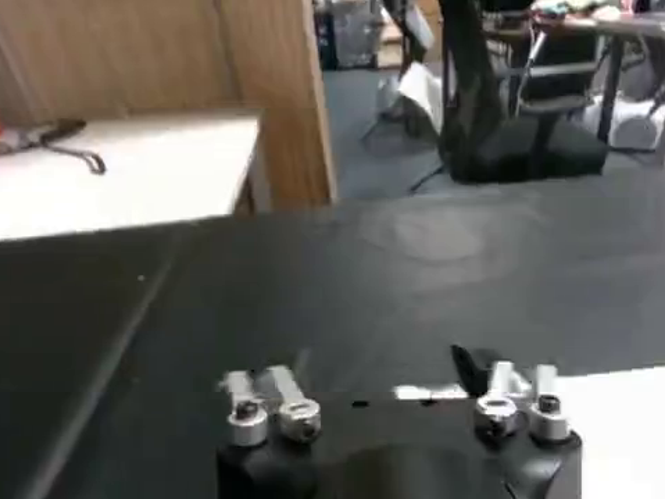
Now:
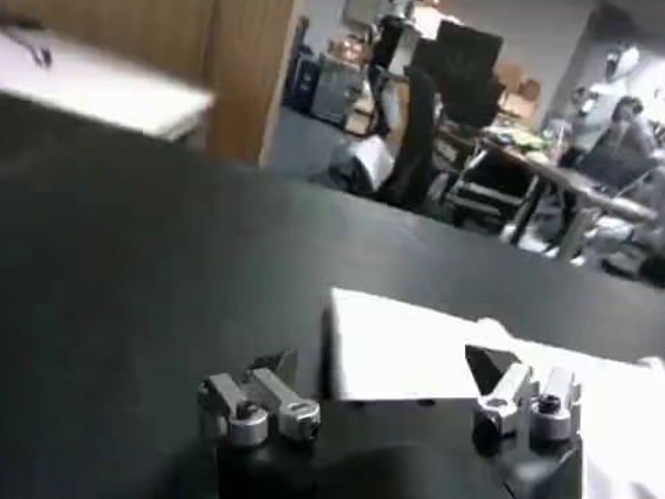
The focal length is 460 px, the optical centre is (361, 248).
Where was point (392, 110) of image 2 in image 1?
[420, 27]
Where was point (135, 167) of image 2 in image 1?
[230, 270]
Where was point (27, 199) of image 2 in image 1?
[151, 381]
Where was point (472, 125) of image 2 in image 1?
[517, 9]
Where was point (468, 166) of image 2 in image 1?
[530, 57]
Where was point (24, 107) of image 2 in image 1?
[102, 242]
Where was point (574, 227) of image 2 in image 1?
out of view
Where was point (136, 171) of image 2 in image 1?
[234, 276]
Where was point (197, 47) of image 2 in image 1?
[218, 68]
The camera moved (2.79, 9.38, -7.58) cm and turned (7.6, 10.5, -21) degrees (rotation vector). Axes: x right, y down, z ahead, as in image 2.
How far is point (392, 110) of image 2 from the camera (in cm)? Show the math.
In image 1: (420, 27)
Lens distortion: small
Without the rotation = (420, 27) rotated by (-7.6, -10.5, 21) degrees = (396, 118)
Disparity in y = 118 - 110 = 8 px, too small to triangulate
Depth by eye: about 402.9 cm
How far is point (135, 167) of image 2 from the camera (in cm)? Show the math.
In image 1: (230, 270)
Lens distortion: small
Without the rotation = (230, 270) rotated by (-7.6, -10.5, 21) degrees = (122, 266)
Disparity in y = 266 - 167 = 99 px
Pixels from centre = 266 - 248 = 18 px
Depth = (focal length * move down - pixels from centre * move ahead) / disparity = (460 * 9.38 - 18 * (-7.58)) / 99 = (4314.8 - (-136.44)) / 99 = 4451.24 / 99 = 45.0 cm
